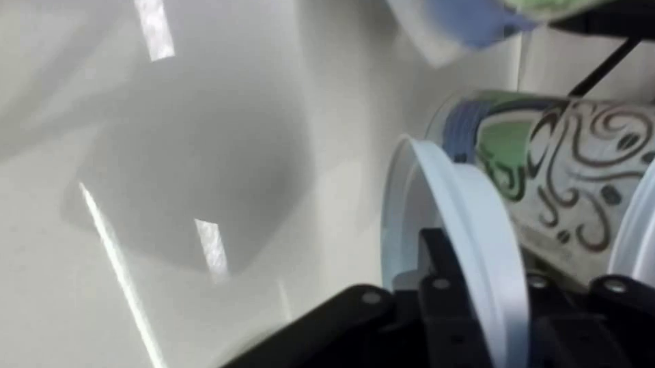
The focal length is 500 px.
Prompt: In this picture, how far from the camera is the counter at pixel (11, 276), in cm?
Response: The depth is 16.0 centimetres.

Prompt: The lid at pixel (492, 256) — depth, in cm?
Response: 11.9 centimetres or so.

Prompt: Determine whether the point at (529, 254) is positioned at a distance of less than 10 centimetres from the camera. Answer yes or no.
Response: No.

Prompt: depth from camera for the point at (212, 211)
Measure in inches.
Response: Looks like 7.5 inches.

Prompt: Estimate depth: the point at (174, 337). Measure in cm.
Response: Close to 19.9 centimetres.

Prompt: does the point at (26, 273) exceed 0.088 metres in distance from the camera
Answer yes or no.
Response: Yes.

